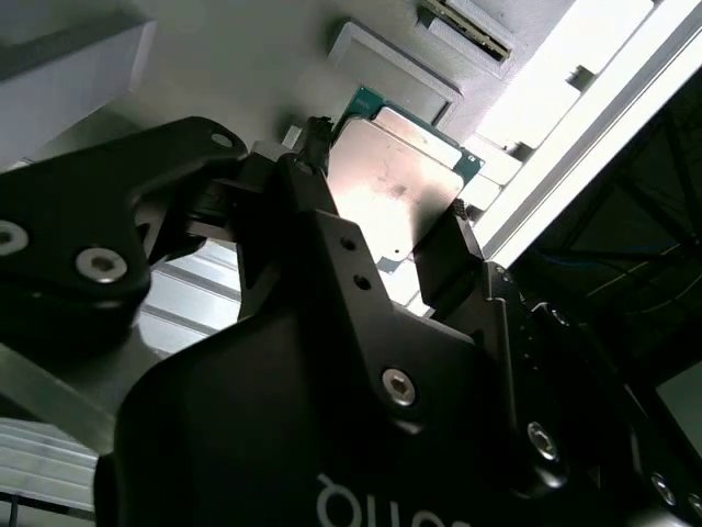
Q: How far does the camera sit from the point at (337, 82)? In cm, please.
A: approx. 18.7 centimeters
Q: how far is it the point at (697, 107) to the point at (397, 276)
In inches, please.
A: approx. 44.4 inches
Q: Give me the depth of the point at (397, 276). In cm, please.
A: approx. 26.1 centimeters
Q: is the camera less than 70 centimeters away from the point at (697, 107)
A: no
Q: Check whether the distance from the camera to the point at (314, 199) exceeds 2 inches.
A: yes
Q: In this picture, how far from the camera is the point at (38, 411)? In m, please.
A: approx. 0.062 meters
